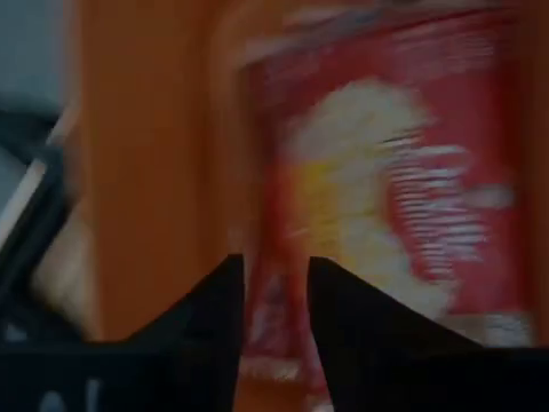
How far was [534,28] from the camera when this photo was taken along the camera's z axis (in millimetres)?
148

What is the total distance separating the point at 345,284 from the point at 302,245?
0.089 meters

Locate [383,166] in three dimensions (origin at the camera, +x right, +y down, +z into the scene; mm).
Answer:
(47, -17, 163)

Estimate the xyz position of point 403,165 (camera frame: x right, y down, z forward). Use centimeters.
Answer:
(5.4, -1.7, 16.1)

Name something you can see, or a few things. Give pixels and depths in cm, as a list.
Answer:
- red popcorn bag (394, 196): 16.2 cm

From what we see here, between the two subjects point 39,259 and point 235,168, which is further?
point 39,259

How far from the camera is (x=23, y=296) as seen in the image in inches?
8.97

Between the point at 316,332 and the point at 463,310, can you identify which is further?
the point at 463,310

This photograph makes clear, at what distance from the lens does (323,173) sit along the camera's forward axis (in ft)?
0.557

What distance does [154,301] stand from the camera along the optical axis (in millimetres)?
152

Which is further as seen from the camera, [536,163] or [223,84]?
[223,84]

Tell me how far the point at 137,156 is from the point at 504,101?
5.88 inches

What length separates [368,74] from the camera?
0.163m

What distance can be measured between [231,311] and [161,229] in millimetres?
96

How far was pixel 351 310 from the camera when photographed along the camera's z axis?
74 millimetres

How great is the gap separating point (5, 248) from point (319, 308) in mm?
221

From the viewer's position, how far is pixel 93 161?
124 millimetres

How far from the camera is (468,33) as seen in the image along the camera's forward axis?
0.155 metres
